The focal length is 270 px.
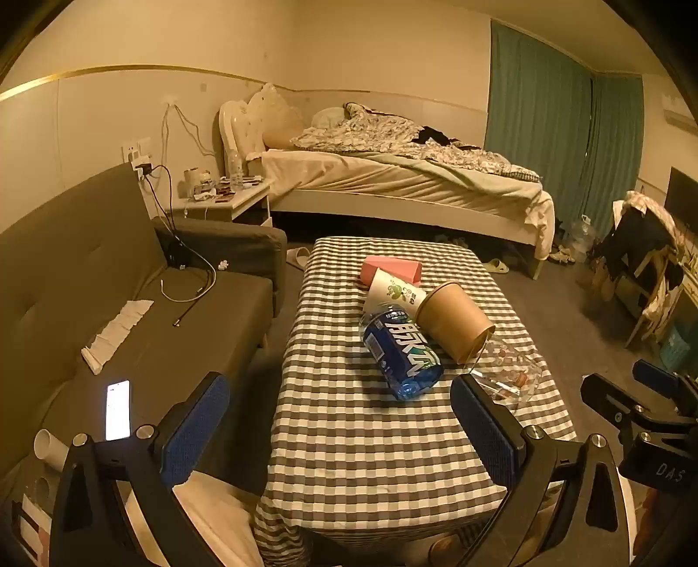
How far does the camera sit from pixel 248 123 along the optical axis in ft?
4.416

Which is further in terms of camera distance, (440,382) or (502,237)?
(502,237)

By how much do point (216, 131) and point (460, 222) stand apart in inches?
59.81

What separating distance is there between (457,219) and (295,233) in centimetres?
102.6

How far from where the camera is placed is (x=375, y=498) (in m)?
0.201

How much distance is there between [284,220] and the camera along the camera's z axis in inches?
67.05

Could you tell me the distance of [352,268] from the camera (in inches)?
20.33

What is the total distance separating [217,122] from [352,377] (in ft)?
5.275

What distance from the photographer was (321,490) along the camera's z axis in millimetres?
207

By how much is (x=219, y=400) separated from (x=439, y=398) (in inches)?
10.87

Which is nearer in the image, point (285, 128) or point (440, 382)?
point (440, 382)

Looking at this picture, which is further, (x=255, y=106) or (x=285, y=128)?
(x=285, y=128)

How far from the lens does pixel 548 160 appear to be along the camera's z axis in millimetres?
2145

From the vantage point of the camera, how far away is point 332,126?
1609 mm

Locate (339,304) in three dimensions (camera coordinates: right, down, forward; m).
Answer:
(0.001, 0.009, 0.428)

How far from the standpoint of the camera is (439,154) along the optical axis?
1334mm

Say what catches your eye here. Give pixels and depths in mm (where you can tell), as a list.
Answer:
- glass (508, 371)
- bed (392, 175): 1334 mm
- grey sofa (109, 305): 623 mm
- lit phone (118, 410)

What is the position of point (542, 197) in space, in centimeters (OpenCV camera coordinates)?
(123.5, -61.2, 119.2)
